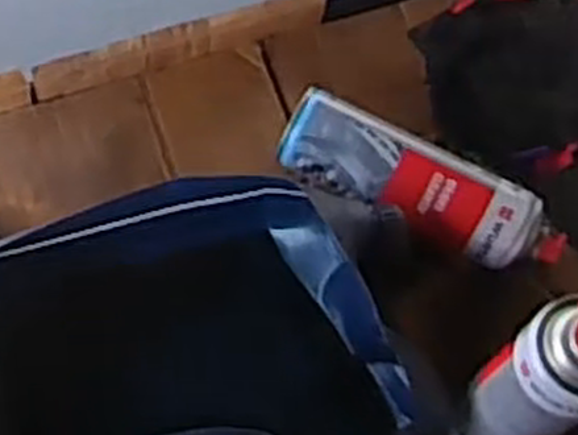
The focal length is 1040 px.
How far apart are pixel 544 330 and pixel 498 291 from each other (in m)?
0.228

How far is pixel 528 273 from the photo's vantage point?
34.11 inches

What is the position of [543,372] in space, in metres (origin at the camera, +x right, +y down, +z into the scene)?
(0.150, 0.093, 0.643)

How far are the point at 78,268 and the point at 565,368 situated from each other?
0.363 meters

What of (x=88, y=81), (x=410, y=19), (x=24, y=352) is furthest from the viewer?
(x=410, y=19)

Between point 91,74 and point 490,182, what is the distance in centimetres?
32.9

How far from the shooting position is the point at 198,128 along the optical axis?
889 mm

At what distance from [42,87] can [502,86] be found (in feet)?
1.250

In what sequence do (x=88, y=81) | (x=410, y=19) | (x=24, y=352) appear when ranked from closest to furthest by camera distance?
(x=24, y=352), (x=88, y=81), (x=410, y=19)

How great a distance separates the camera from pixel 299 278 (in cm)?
83.1

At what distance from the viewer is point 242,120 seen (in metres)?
0.895

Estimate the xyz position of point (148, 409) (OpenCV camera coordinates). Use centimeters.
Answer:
(-11.1, 15.2, 81.3)

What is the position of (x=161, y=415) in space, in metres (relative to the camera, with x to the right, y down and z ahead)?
(-0.101, 0.157, 0.815)

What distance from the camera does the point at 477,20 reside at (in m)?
0.916

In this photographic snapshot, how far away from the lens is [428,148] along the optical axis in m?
0.840

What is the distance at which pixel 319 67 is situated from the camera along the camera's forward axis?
927 mm

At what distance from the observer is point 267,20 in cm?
88.7

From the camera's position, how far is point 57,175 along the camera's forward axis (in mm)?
841

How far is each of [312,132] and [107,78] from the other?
18.0 centimetres

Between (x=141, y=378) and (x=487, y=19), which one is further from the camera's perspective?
(x=487, y=19)

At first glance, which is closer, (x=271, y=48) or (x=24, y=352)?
(x=24, y=352)

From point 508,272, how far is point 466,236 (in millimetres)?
64

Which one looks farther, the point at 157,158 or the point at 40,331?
the point at 157,158
